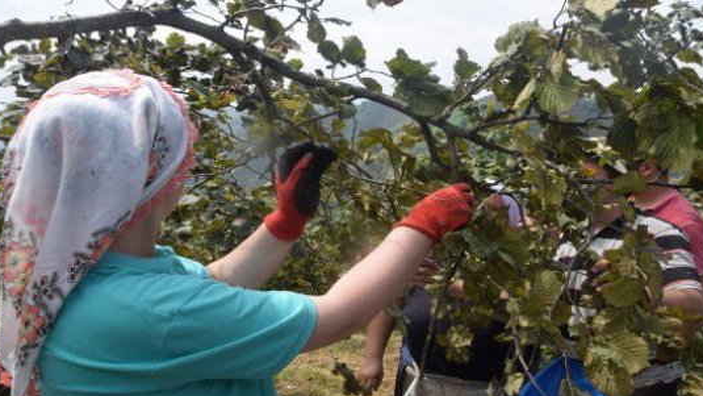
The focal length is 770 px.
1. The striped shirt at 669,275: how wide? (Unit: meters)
0.49 m.
